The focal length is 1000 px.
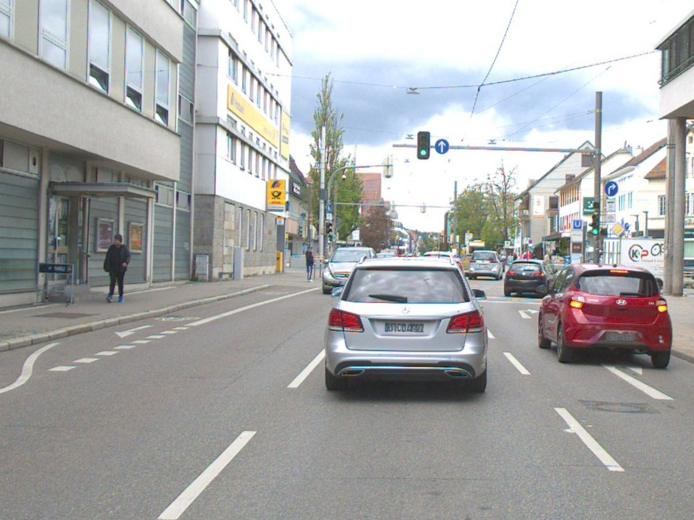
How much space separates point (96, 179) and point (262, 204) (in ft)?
84.1

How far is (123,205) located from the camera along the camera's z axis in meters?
32.7

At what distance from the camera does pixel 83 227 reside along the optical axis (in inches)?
1145

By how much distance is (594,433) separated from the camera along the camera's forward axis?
343 inches

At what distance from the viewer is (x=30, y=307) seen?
24.1 metres

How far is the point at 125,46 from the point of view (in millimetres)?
29843

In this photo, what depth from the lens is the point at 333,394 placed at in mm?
11193

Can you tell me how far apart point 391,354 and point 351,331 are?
0.48 meters

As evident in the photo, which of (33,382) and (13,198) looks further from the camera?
(13,198)

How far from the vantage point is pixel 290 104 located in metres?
66.8

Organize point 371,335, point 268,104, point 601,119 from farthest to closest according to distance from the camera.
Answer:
point 268,104 → point 601,119 → point 371,335

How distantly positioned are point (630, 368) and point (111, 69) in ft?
62.0

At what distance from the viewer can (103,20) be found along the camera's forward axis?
2920cm

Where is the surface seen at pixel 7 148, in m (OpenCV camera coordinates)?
(-7.67, -2.41, 23.55)

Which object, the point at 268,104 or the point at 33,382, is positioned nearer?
the point at 33,382

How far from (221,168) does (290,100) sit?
23766mm

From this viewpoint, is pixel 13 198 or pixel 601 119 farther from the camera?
pixel 601 119

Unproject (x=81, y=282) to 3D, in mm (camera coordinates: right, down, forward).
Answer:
(-7325, 601, 28666)

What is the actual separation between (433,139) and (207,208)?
1019cm

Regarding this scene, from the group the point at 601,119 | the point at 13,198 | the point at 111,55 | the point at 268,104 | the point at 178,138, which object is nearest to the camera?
the point at 13,198

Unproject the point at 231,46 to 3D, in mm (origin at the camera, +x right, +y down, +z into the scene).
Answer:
(-5111, -9029, 45035)

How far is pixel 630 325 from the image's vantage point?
14263 millimetres

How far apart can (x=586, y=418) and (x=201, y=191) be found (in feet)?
114
